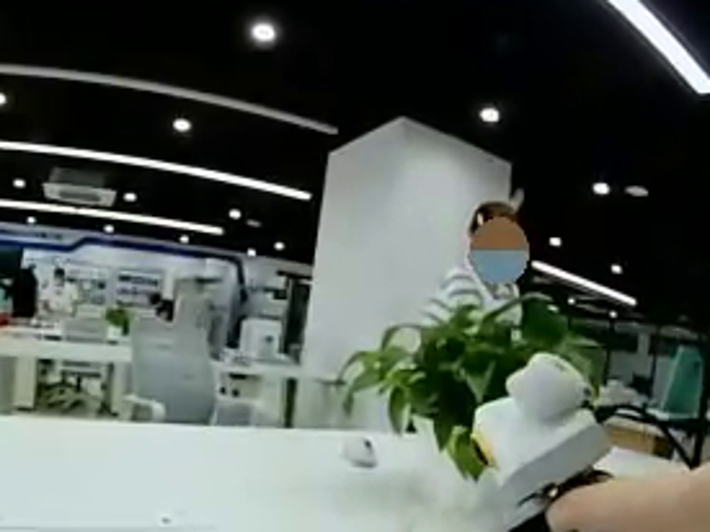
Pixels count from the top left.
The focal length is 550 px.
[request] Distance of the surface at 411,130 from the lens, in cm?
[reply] Close to 349.2 cm.
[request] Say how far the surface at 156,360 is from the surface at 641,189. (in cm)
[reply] That's roughly 375.2 cm.
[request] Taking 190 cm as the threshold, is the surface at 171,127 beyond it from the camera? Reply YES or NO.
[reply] YES.
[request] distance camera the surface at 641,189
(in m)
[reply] I'd estimate 3.950 m.
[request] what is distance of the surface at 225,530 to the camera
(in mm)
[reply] Estimated at 543 mm.
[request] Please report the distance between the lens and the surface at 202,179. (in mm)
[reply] 4960 mm.
